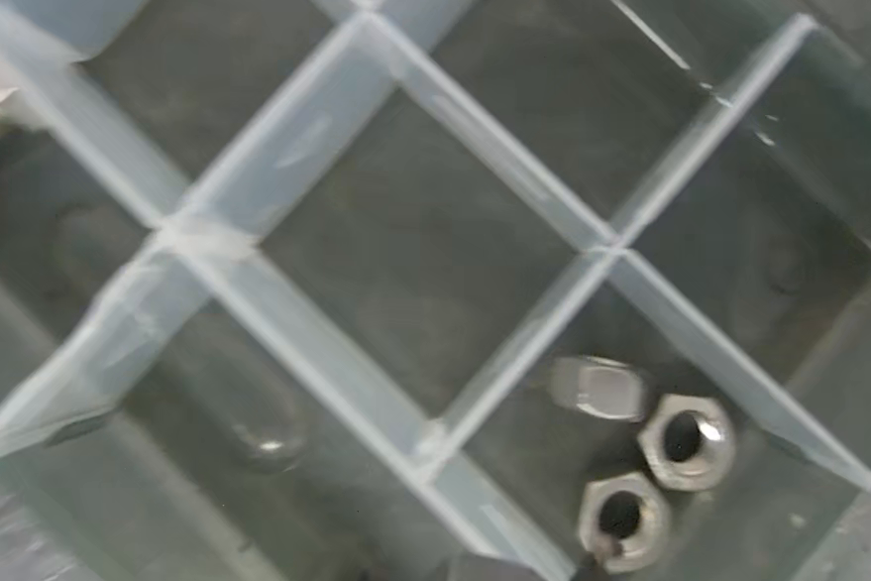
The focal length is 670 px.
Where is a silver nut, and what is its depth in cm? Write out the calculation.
Position in the image: (686, 441)
Edges: (639, 443), (735, 443)
Apparent size = 735 - 639 = 96 px
Real size ≈ 2.7 cm
Distance from the camera = focal length · real size / apparent size = 670 · 2.7 / 96 = 18.8 cm
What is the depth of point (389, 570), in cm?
19.5
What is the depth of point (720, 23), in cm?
17.7
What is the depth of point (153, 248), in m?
0.144
